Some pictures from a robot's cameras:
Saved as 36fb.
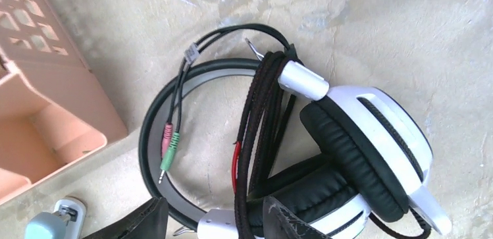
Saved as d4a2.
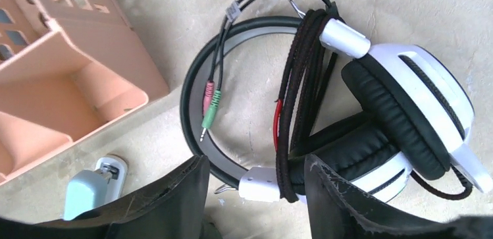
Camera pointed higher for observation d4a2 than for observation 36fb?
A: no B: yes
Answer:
A: no
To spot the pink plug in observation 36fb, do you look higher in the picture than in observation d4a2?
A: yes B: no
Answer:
B: no
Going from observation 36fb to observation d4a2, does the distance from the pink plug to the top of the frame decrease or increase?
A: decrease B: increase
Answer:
A: decrease
